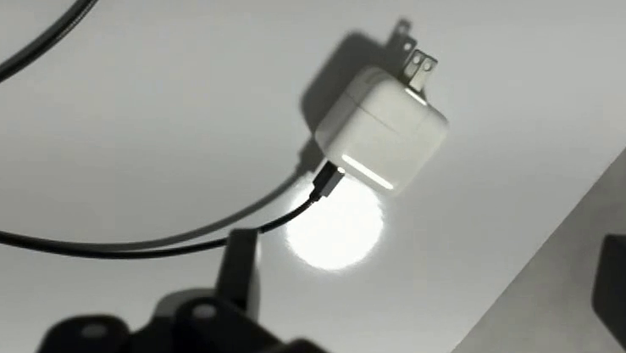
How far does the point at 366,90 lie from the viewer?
0.266 meters

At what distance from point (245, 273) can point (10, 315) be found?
0.217 m

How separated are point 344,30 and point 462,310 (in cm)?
17.9

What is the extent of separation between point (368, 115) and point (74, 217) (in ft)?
0.465

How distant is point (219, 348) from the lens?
0.342 ft

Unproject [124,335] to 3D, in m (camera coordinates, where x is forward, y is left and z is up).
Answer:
(0.108, 0.033, -0.027)

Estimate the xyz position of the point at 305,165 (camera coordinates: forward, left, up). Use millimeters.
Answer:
(300, 4, 6)

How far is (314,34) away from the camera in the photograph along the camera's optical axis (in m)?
0.276

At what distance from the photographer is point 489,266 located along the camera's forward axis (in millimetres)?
348

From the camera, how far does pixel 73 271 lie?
0.297 m

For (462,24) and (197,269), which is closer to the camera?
(462,24)

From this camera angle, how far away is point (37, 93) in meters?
0.262

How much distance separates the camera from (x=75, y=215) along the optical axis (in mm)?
287

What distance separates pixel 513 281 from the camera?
14.02 inches

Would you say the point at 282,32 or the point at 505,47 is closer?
the point at 282,32

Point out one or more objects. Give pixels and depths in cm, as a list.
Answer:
- plug block [381,131]: 26.8 cm

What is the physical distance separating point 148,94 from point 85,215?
0.065 meters

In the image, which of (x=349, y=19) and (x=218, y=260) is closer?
(x=349, y=19)
